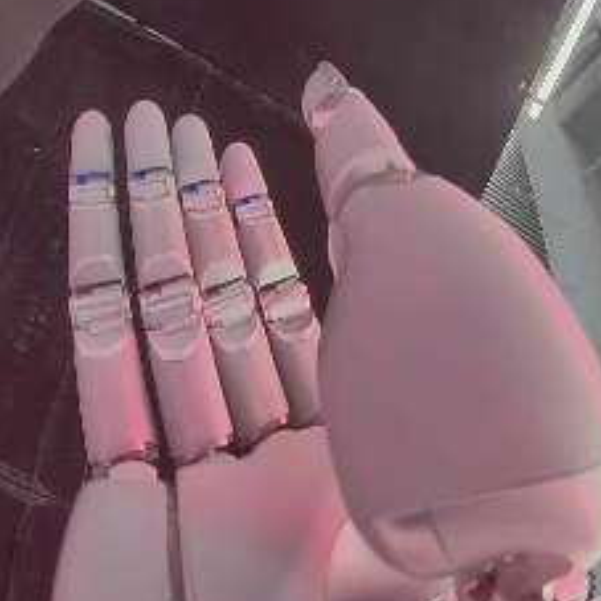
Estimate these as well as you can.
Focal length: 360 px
closer: the surface at 546,141 or the surface at 520,35	The surface at 520,35
real distance the surface at 514,64 to the surface at 401,115	389 mm
the surface at 268,41 distance from the surface at 276,146	220 mm
sensor-to-surface at 276,146 distance	871 mm
depth to the surface at 514,64	831 mm
straight-line distance the surface at 565,128 to the surface at 520,35	2393 mm
the surface at 268,41 vs the surface at 565,128 closest	The surface at 268,41
